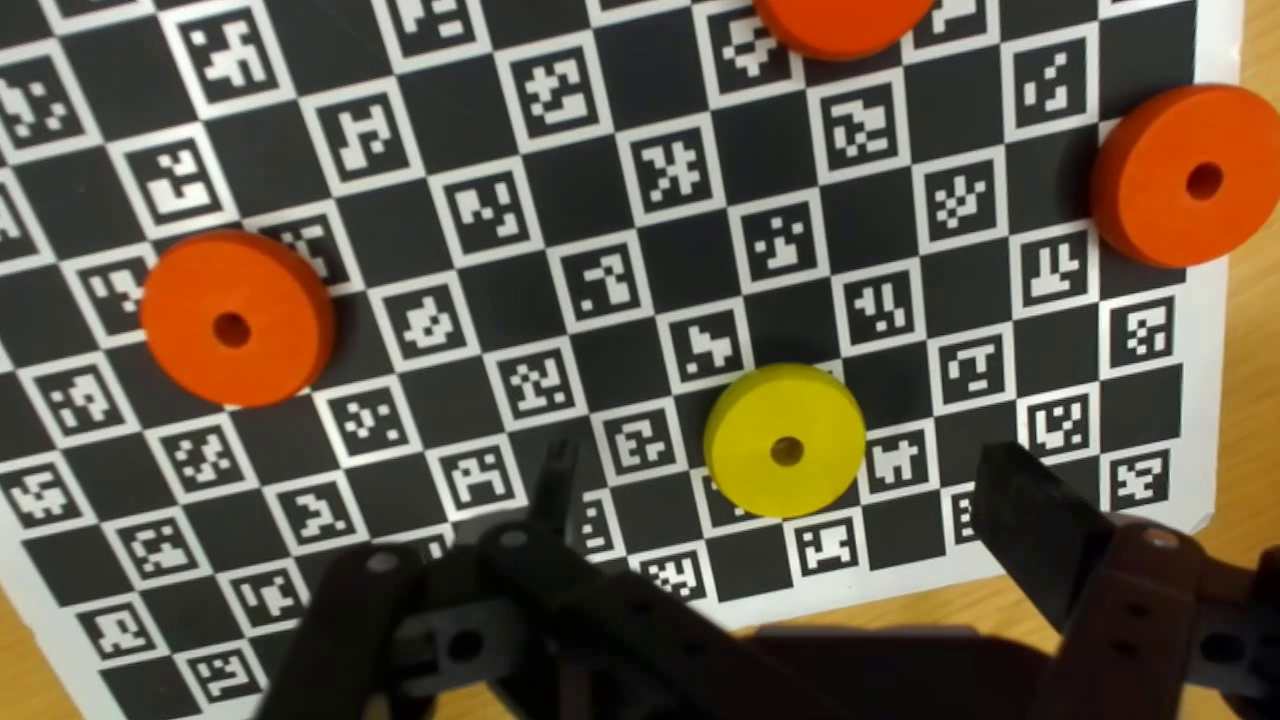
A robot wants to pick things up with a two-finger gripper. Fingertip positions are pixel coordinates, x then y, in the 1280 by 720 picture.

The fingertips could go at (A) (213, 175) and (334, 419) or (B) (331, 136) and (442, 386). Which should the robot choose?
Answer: A

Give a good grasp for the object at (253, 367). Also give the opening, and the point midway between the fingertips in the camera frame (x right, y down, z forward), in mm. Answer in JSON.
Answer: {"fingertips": [[153, 192], [337, 423]], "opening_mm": 59, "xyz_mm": [-84, -11, 157]}

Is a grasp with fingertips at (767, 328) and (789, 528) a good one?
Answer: Yes

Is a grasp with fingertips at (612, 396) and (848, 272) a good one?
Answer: No

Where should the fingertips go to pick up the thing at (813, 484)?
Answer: [[667, 488], [894, 377]]

